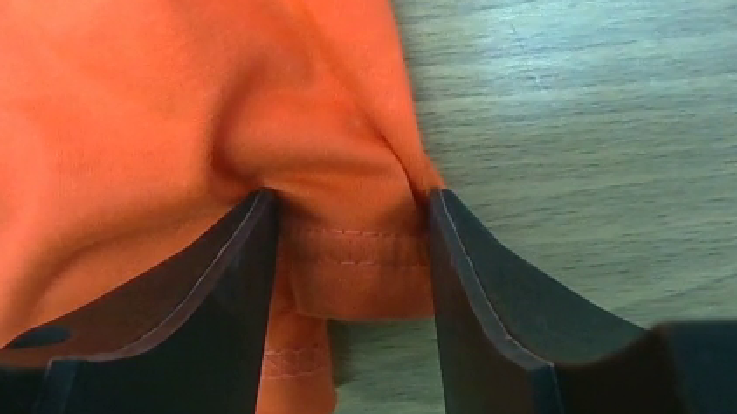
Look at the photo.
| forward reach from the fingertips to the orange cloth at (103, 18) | 0.024 meters |
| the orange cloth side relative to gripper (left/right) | left |
